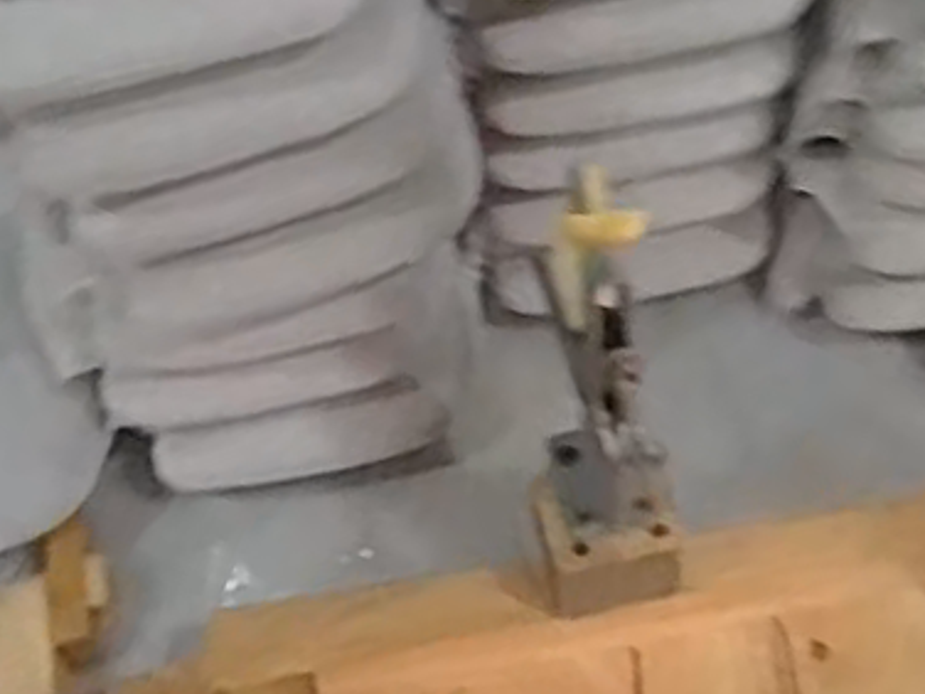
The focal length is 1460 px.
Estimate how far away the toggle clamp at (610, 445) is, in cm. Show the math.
Endpoints: (587, 167), (633, 605)
Actual span ≈ 21.1 cm
Apparent span = √((633 − 587)² + (605 − 167)²) = 440 px
Distance = focal length × actual span ÷ apparent span = 1460 × 21.1 ÷ 440 = 70.0 cm
